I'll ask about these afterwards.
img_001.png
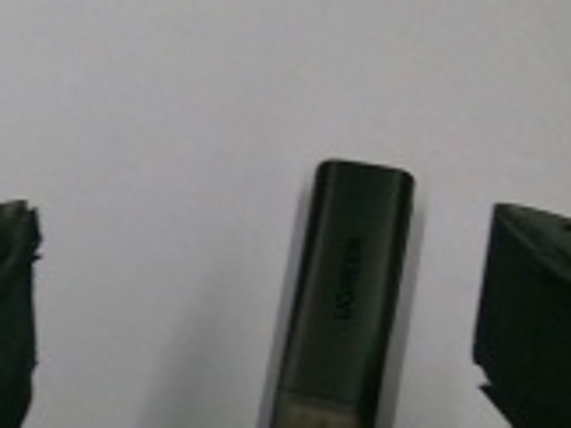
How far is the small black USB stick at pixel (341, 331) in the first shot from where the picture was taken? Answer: 12.8 cm
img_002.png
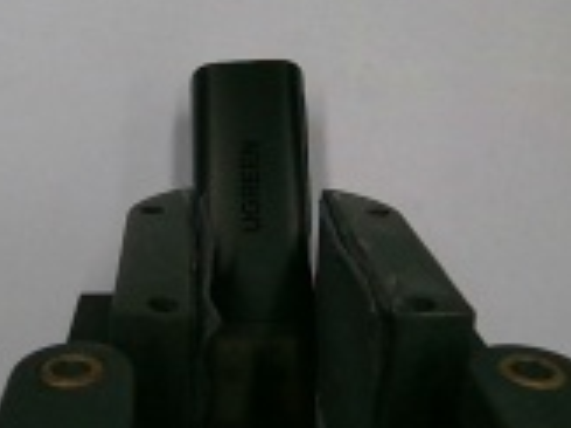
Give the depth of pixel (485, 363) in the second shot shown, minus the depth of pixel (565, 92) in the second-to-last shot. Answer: -9.2 cm
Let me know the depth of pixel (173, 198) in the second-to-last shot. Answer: 14.9 cm
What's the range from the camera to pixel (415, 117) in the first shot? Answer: 16.2 cm
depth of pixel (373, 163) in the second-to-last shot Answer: 14.5 cm
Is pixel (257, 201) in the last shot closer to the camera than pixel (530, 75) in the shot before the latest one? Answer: Yes
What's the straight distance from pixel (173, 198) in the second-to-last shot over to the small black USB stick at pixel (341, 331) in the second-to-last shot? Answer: 4.4 cm
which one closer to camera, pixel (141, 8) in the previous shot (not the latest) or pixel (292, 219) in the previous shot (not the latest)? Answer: Pixel (292, 219) in the previous shot (not the latest)
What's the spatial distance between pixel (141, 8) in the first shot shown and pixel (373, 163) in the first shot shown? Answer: 7.0 cm
